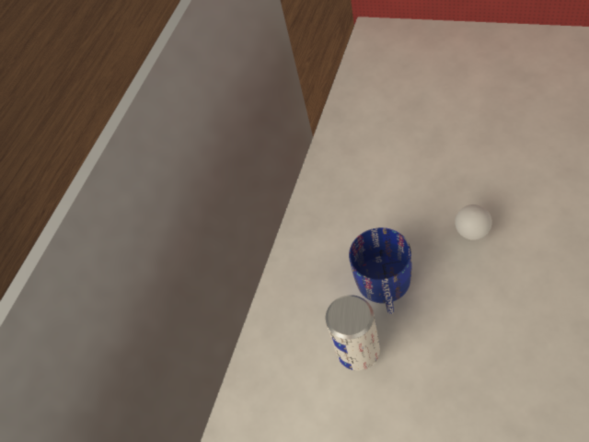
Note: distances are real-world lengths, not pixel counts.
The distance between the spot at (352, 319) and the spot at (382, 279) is 0.10 meters.
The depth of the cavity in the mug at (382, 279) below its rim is 0.08 meters.
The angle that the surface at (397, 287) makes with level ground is 88°.
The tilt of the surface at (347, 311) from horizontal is 0°.
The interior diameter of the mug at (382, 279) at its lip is 0.09 meters.
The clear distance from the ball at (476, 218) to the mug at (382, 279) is 0.09 meters.
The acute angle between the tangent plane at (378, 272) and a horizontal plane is 0°.
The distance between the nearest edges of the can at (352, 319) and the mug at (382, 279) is 0.03 meters.
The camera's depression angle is 54°.
